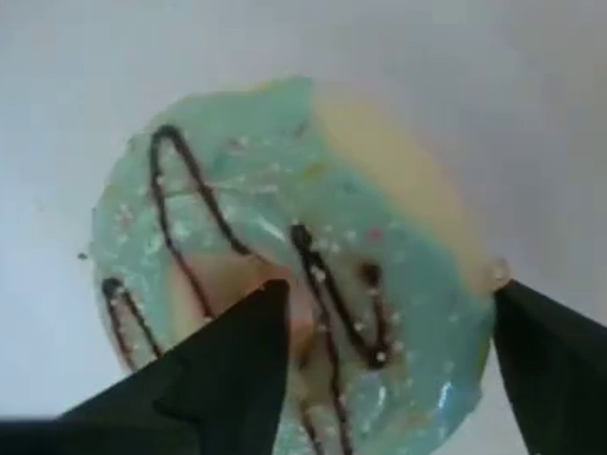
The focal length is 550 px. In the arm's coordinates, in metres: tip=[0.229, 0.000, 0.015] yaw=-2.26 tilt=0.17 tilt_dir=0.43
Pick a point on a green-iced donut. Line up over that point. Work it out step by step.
Green-iced donut: pixel (294, 319)
Going straight down, the gripper lands at: (403, 310)
Offset right in the image ≈ -0.019 m
Offset up in the image ≈ 0.003 m
Image right, in the arm's axes = (cos(yaw), sin(yaw)) = (cos(-2.26), sin(-2.26)) = (-0.636, -0.772)
Image up, in the arm's axes = (-sin(yaw), cos(yaw)) = (0.772, -0.636)
Move = offset right × image right + offset up × image up = -0.019 × (-0.636, -0.772) + 0.003 × (0.772, -0.636) = (0.014, 0.013) m
Target = tip + move = (0.229, 0.000) + (0.014, 0.013) = (0.243, 0.013) m
Distance to move = √(0.014² + 0.013²) = 0.019 m
Lined up already (within 0.02 m)? 0.019 < 0.02, so yes
